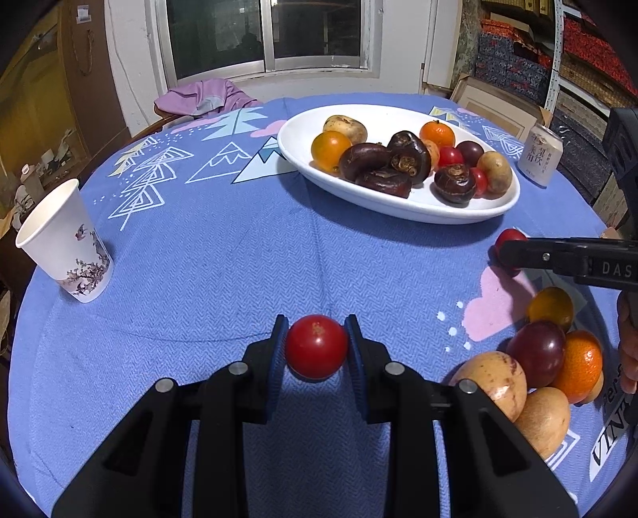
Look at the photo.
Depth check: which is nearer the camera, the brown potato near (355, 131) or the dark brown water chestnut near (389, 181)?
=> dark brown water chestnut
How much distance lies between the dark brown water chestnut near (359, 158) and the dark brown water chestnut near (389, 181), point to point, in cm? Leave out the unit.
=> 2.9
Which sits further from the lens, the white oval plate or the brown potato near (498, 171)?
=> white oval plate
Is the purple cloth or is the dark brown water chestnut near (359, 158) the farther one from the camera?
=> purple cloth
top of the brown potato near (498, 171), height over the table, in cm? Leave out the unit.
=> 5.3
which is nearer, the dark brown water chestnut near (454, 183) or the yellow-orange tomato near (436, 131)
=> dark brown water chestnut
